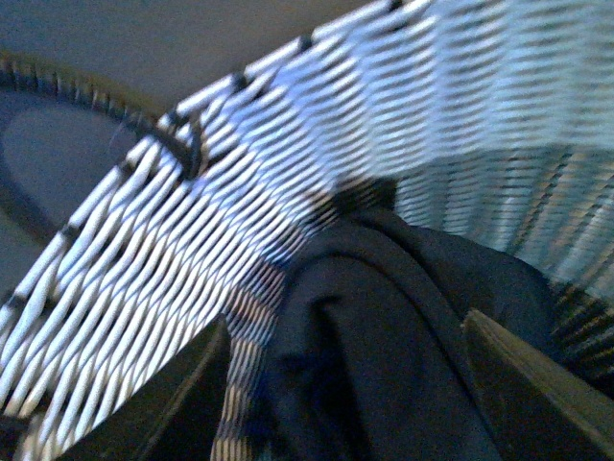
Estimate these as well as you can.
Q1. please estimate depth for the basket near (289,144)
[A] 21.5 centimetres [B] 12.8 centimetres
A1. A

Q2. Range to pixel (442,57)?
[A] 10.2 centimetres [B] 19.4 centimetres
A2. B

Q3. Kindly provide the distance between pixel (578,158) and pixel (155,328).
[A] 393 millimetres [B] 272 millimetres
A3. B

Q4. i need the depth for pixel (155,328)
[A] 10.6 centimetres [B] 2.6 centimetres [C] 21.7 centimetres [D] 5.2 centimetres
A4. C

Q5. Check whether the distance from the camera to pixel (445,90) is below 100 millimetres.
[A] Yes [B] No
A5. B

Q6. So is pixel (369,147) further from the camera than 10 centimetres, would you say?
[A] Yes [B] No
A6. A

